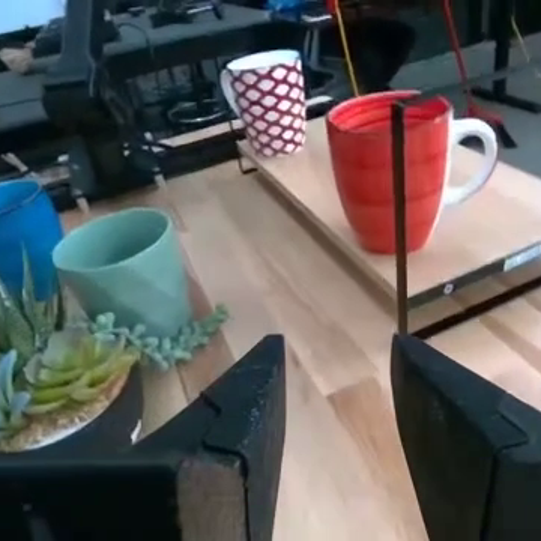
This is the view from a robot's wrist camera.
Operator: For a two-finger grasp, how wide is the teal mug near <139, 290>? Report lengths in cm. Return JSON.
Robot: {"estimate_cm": 7.9}
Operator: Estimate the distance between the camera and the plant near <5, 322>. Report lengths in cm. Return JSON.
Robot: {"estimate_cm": 28.3}
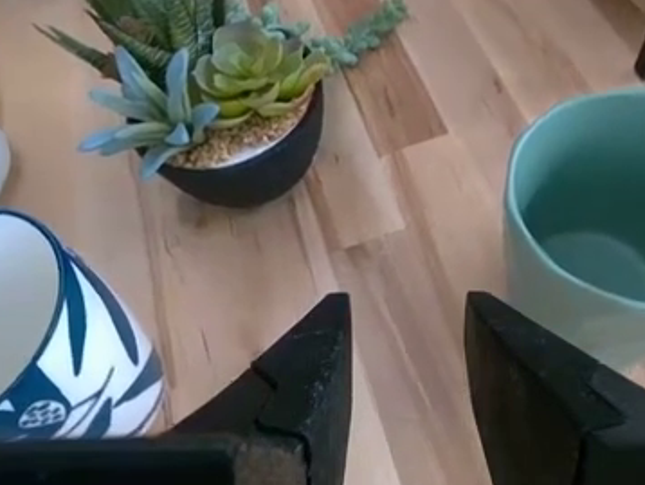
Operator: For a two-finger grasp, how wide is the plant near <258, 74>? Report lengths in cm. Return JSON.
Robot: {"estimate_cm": 6.1}
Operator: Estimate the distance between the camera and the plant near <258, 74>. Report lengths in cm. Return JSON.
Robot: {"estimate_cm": 27.3}
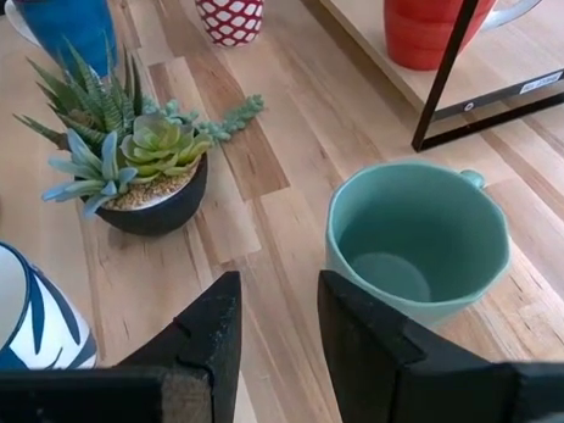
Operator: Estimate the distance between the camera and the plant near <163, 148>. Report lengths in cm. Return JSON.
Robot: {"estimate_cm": 27.9}
